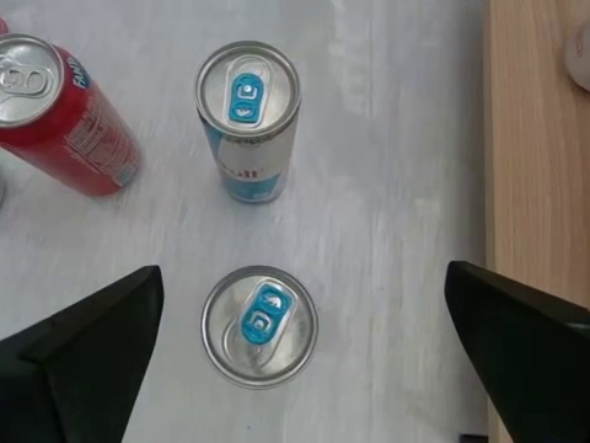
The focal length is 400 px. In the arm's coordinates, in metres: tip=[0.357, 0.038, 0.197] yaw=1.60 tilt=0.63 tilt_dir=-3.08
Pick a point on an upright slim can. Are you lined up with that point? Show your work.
Upright slim can: at (257, 325)
Going straight down, the gripper lands at: (295, 307)
Gap right in the picture: about -0.017 m
Gap up in the picture: about -0.008 m
Picture right, in the arm's axes = (cos(yaw), sin(yaw)) = (cos(1.60), sin(1.60)) = (-0.029, 1.000)
Picture up, in the arm's axes = (-sin(yaw), cos(yaw)) = (-1.000, -0.029)
Move = gap right * picture right + gap up * picture up = -0.017 * (-0.029, 1.000) + (-0.008) * (-1.000, -0.029) = (0.008, -0.017) m
Target = tip + move = (0.357, 0.038) + (0.008, -0.017) = (0.365, 0.021) m
Distance to move = sqrt(0.008^2 + (-0.017)^2) = 0.019 m
Lined up (within 0.02 m)? 0.019 < 0.02, so yes
